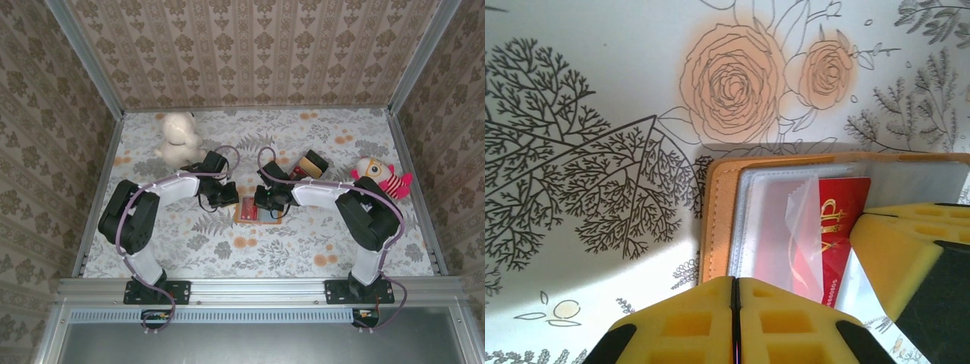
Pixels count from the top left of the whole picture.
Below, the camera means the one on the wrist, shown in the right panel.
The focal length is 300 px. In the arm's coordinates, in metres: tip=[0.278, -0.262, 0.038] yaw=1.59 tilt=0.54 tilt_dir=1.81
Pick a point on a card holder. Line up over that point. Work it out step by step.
Card holder: pixel (714, 227)
Spot straight below the gripper: (709, 261)
Error right in the image ≈ 0.002 m
Error up in the image ≈ 0.013 m
Image right, in the arm's axes = (cos(yaw), sin(yaw)) = (cos(1.59), sin(1.59)) = (-0.019, 1.000)
Image up, in the arm's axes = (-sin(yaw), cos(yaw)) = (-1.000, -0.019)
Move = error right × image right + error up × image up = 0.002 × (-0.019, 1.000) + 0.013 × (-1.000, -0.019) = (-0.013, 0.002) m
Target = tip + move = (0.278, -0.262) + (-0.013, 0.002) = (0.265, -0.260) m
Length of the move = √((-0.013)² + 0.002²) = 0.013 m
Lined up before the move (within 0.02 m)? 0.013 < 0.02, so yes
